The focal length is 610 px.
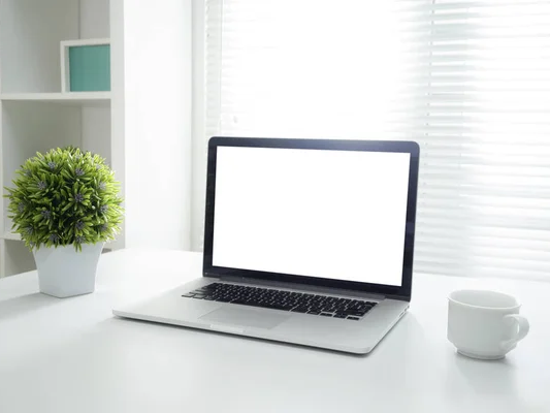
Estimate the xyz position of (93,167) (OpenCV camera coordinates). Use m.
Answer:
(-0.34, -0.07, 1.14)

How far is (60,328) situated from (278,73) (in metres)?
1.26

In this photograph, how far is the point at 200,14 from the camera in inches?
81.3

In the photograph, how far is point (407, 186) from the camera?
108cm

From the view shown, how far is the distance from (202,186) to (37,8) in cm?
77

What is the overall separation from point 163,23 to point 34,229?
1.01 meters

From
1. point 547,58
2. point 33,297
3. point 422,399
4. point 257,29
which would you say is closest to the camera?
point 422,399

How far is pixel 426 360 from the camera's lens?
83cm

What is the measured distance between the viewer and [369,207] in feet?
3.62

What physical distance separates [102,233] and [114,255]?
402 mm

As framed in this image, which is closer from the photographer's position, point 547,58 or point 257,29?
point 547,58

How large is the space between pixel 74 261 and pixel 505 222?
1248 mm

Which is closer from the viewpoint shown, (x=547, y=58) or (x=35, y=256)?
(x=35, y=256)

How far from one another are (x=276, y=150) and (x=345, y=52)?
84 cm

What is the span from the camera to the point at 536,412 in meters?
0.68

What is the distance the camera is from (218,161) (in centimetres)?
123

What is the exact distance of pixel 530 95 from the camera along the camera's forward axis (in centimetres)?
174

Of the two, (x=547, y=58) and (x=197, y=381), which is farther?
(x=547, y=58)

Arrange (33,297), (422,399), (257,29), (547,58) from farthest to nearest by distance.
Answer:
(257,29) → (547,58) → (33,297) → (422,399)

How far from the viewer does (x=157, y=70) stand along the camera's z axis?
1.86 m

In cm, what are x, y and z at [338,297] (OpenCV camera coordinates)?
(11, 16, 108)

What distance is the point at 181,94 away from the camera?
2.03 m

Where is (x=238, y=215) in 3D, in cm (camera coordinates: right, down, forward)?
(-7, 2, 121)
